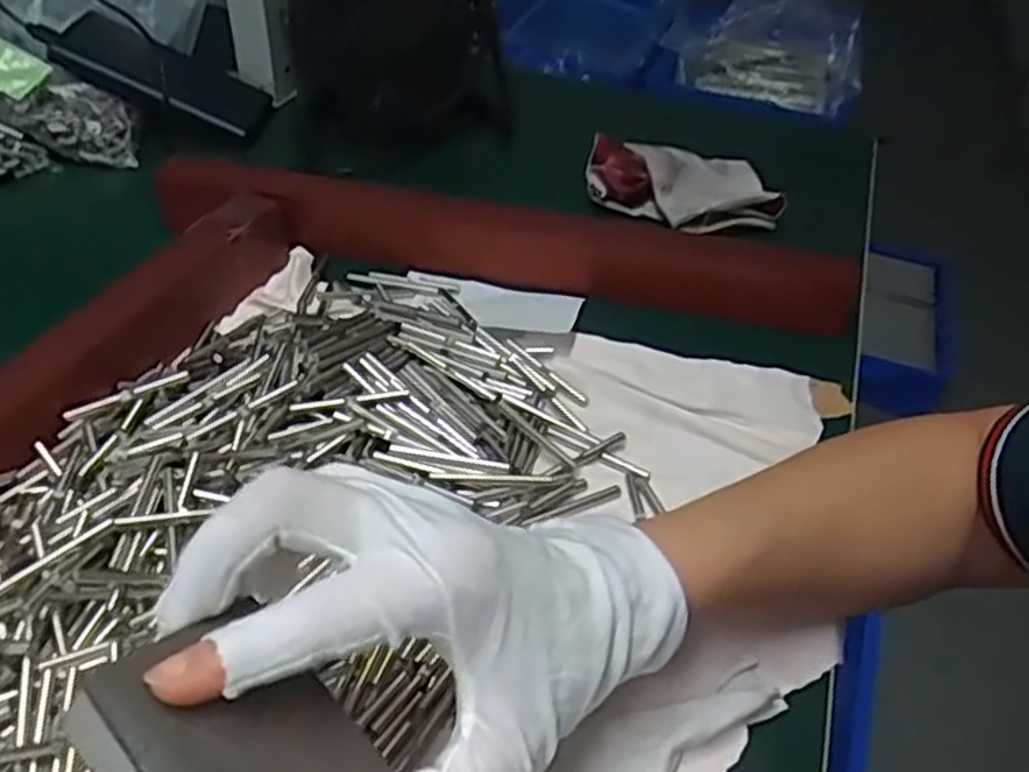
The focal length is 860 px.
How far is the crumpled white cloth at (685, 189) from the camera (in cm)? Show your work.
Endpoints: (585, 171), (784, 208)
True size ≈ 13.4 cm
Size in pixels = √((784 - 585)² + (208 - 171)²) = 202 px
Distance from the camera = focal length · true size / size in pixels = 860 · 13.4 / 202 = 57.0 cm
